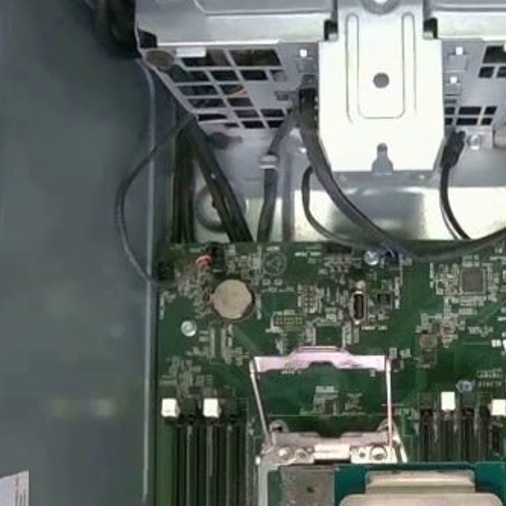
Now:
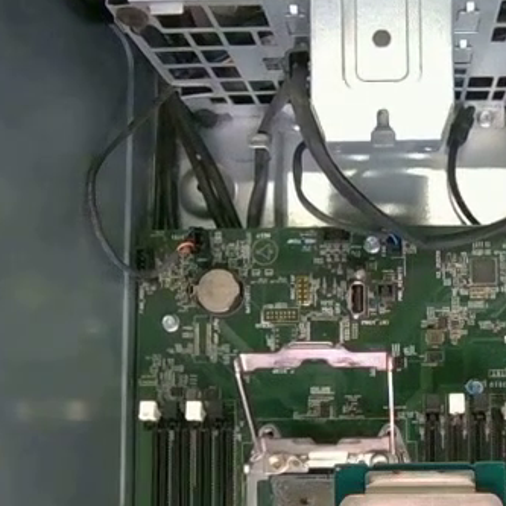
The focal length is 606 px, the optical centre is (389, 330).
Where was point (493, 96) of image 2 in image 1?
[481, 122]
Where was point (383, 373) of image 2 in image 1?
[382, 374]
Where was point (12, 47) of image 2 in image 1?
[59, 89]
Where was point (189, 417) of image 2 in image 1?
[206, 413]
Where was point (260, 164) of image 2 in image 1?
[269, 183]
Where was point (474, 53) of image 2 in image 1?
[463, 88]
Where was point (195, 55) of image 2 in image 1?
[213, 88]
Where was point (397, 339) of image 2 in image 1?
[394, 343]
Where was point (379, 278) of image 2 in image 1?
[377, 288]
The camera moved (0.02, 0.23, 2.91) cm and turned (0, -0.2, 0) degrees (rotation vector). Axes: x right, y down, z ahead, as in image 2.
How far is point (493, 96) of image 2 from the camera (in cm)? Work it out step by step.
Match in image 1: (481, 122)
Lens distortion: small
With the camera's turn undone = (481, 122) rotated by (0, 0.2, 0) degrees = (483, 122)
Shift in y = 122 - 96 = 26 px
Pixels from centre = 122 - 330 = -208 px
Depth = (focal length * move down - pixels from centre * move ahead) / shift = (606 * 0.23 - (-208) * 2.91) / 26 = (139.38 - (-605.28)) / 26 = 744.66 / 26 = 28.6 cm
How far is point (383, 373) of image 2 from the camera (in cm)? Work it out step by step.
Match in image 1: (382, 374)
Lens distortion: small
With the camera's turn undone = (382, 374) rotated by (0, 0.2, 0) degrees = (384, 374)
Shift in x = 384 - 383 = 1 px, too small to triangulate
Depth by eye ≈ 27.4 cm
